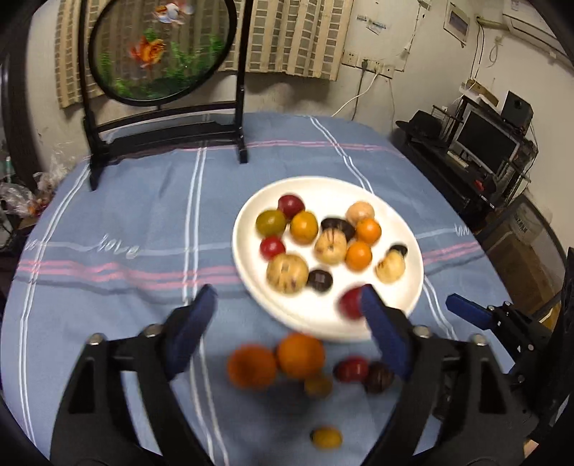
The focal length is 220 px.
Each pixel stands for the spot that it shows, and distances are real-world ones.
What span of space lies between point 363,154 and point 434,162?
0.767m

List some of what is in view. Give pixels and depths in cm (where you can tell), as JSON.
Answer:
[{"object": "speckled yellow fruit", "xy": [287, 273], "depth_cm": 22.1}, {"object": "black-framed round goldfish screen", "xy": [161, 50]}, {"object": "red fruit", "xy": [350, 304], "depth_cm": 20.1}, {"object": "white plate", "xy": [413, 247], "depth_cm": 28.3}]

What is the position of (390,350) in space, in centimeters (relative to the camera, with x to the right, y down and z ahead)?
(4.3, 5.1, 7.4)

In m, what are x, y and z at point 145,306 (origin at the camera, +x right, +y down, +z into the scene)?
(-0.156, 0.088, 0.196)

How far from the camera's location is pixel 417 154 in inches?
40.28

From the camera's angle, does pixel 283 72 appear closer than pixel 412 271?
No

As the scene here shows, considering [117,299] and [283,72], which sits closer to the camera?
[117,299]

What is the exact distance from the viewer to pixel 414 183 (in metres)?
0.437

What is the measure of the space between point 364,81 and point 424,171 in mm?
592

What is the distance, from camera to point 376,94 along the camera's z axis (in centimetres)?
102.3

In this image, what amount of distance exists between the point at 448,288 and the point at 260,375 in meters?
0.294

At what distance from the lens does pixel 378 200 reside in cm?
33.8

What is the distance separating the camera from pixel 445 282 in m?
0.270

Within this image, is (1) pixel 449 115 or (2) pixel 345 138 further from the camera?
(1) pixel 449 115

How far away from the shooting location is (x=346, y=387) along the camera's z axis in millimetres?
175

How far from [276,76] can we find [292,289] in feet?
3.408

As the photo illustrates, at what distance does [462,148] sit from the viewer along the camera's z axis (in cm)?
105.1

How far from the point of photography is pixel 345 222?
298 mm
